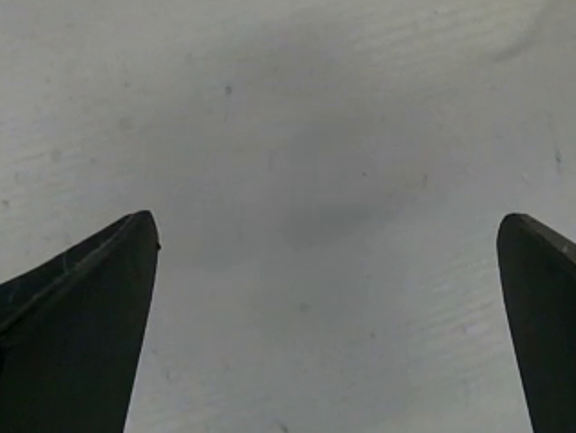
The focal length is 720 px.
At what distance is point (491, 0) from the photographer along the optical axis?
0.702ft

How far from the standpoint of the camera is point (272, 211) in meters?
0.23

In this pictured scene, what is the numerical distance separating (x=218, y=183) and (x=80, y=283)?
119 mm

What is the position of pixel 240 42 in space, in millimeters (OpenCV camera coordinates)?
(-15, -54, 218)

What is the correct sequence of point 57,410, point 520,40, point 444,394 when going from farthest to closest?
point 444,394
point 520,40
point 57,410

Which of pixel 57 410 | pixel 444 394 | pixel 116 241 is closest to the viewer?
pixel 57 410

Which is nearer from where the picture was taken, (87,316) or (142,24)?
(87,316)

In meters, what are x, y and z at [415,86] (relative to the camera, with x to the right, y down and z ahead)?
(0.040, -0.041, 0.219)

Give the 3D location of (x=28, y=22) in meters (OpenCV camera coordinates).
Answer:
(-0.079, -0.059, 0.218)

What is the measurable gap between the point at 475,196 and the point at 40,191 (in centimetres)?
13.7

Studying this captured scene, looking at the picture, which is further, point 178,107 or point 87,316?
point 178,107

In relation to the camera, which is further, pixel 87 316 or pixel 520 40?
pixel 520 40

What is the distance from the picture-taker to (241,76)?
22.0 cm

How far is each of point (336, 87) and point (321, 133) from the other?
15 mm

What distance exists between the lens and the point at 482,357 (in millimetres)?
236

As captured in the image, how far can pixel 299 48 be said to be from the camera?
21.8cm

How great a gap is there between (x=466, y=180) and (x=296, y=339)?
0.07m

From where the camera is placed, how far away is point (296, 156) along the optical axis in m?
0.22

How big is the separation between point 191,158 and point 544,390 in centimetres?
13.6

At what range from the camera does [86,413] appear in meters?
0.11

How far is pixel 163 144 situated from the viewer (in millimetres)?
224

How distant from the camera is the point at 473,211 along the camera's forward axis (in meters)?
0.23
